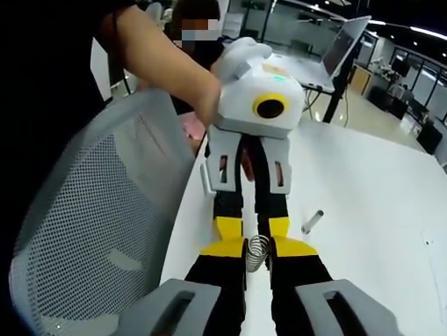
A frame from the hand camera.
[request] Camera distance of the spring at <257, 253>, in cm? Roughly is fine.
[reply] Its depth is about 11 centimeters.
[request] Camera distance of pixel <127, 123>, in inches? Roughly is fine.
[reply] About 9 inches from the camera.
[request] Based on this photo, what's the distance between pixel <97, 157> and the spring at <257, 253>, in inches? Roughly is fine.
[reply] It's about 8 inches.
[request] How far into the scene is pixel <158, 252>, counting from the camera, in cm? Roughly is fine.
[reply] Somewhere near 26 centimeters.
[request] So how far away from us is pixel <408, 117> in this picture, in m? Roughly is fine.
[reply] Maybe 3.02 meters.
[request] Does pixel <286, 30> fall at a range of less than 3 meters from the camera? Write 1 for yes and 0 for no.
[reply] 0
